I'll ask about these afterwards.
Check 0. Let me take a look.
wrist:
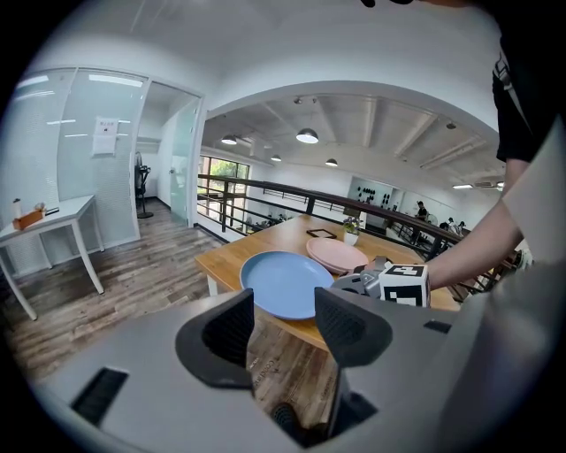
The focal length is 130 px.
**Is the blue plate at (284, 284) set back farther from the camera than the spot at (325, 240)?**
Nope

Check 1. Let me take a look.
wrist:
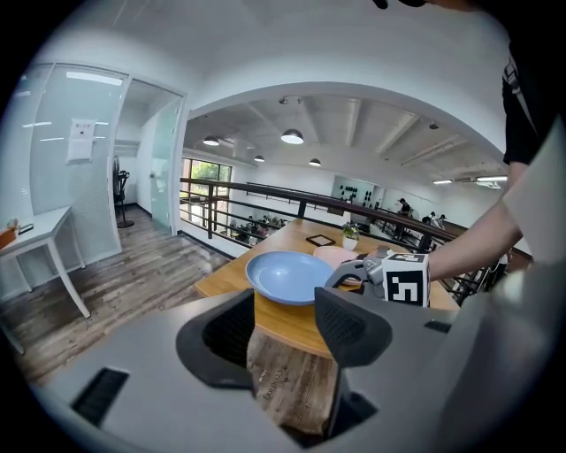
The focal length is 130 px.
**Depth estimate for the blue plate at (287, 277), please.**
About 0.351 m

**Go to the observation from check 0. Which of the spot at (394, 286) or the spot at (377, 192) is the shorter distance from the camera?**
The spot at (394, 286)

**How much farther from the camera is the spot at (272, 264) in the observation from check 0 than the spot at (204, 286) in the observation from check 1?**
0.100 m

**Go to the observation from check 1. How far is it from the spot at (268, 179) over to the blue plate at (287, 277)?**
About 7.172 m

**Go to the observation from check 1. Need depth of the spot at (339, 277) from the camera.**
About 0.232 m

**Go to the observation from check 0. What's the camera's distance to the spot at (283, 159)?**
About 6.648 m

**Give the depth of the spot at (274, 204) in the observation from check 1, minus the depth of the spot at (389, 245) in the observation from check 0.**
5.655 m

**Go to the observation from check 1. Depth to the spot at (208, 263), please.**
About 1.489 m

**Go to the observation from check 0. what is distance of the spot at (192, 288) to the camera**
About 1.031 m

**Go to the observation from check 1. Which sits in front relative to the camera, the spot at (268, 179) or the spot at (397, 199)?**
The spot at (397, 199)

